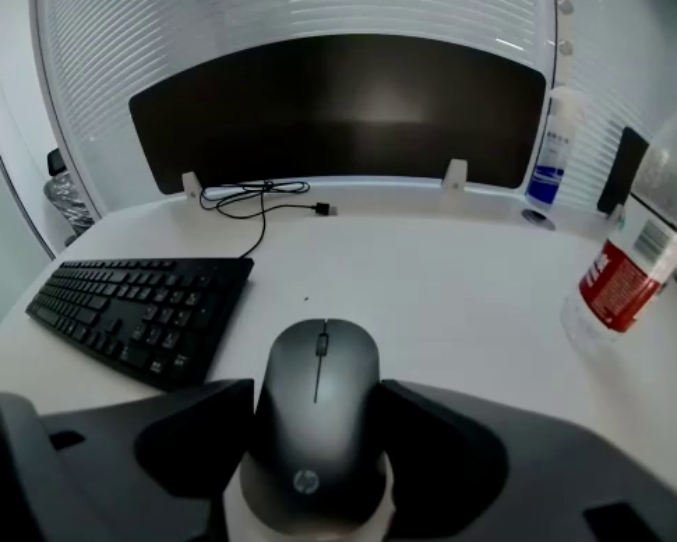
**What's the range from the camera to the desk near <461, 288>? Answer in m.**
0.185 m

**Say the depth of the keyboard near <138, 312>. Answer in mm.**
138 mm

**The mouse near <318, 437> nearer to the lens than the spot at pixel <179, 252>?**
Yep

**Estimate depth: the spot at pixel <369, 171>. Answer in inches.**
14.6 in

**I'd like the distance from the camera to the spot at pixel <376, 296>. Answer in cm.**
17.9 cm

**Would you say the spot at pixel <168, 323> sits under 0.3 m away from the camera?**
Yep

